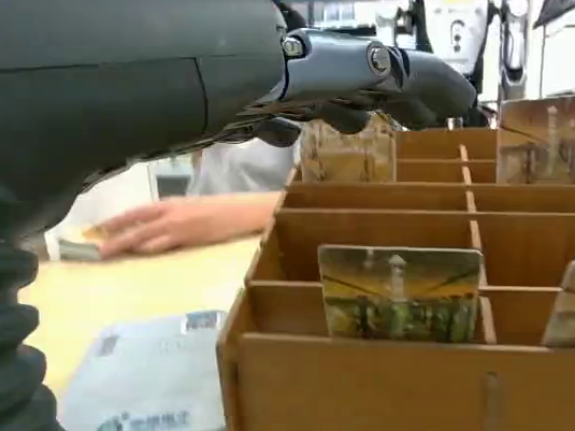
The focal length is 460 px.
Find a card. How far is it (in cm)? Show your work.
Location: (551, 127)
Opposite edges: (552, 98), (552, 183)
Size in pixels = 183 - 98 = 85 px
Real size ≈ 4.4 cm
Depth = focal length · real size / size in pixels = 460 · 4.4 / 85 = 23.8 cm
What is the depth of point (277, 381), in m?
0.173
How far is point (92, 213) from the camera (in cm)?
55.5
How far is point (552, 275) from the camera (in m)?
0.220
